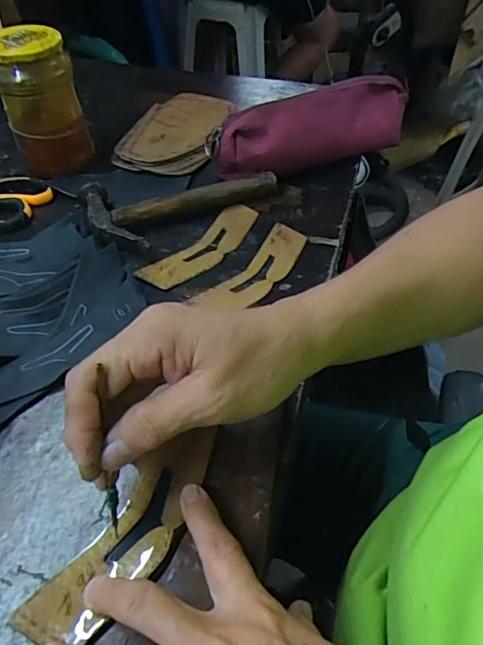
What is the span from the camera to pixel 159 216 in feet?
1.555

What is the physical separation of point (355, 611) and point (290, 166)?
1.306 ft

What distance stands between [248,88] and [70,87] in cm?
26.6

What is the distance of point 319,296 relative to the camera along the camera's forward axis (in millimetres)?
268

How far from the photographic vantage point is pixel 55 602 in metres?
0.244

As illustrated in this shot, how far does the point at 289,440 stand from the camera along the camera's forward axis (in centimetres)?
33.3

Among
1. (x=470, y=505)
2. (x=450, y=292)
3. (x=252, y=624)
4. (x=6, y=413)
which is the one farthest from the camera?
(x=6, y=413)

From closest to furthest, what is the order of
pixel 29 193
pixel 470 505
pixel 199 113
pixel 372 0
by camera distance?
pixel 470 505 → pixel 29 193 → pixel 199 113 → pixel 372 0

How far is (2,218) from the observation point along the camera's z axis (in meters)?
0.491

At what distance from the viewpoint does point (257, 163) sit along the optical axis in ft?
1.657

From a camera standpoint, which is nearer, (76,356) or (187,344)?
(187,344)

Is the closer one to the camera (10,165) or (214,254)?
(214,254)

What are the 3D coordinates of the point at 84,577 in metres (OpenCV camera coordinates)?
(-0.080, 0.130, 0.253)

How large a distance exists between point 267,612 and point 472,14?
6.210 feet

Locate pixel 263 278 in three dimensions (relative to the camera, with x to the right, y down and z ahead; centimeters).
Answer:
(1.9, -3.8, 42.9)

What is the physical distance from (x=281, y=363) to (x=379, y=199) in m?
1.607

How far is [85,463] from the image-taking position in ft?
0.731

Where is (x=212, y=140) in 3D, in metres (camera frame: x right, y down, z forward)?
(-0.029, -0.182, 0.499)

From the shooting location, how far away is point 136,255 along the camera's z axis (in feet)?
1.480

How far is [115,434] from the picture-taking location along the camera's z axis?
0.756 feet

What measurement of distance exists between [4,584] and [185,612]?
111mm

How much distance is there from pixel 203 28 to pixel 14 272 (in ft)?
6.234
